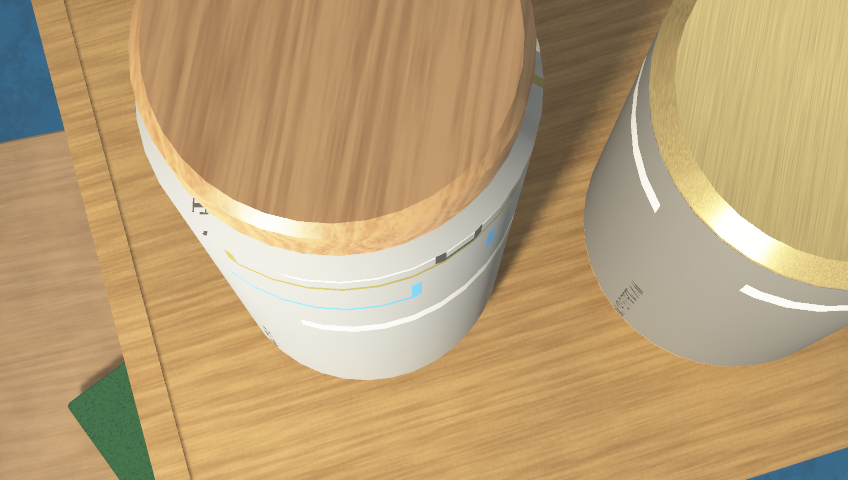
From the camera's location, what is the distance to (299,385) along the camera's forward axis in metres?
0.34

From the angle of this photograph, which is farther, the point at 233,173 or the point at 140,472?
the point at 140,472

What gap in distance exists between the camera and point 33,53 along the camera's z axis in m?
2.02

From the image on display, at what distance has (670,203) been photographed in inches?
10.04

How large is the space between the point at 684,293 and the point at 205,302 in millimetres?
128

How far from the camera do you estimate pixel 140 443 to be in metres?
0.94

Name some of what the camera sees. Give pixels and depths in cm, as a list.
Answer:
- jar (344, 161): 20.0 cm

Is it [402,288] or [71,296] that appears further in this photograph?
[71,296]

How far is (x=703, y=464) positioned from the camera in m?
0.34

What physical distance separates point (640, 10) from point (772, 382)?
4.19 inches

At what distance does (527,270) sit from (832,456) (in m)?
1.66

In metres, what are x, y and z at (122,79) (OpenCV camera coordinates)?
(-0.081, -0.043, 0.362)

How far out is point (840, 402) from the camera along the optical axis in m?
0.34

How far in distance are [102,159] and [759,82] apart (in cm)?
18.4

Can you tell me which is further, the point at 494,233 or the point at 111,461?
the point at 111,461

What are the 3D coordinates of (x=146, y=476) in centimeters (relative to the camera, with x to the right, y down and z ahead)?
(-19.3, 16.4, 93.2)

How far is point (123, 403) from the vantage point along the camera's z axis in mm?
943

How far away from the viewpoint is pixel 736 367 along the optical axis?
0.34m
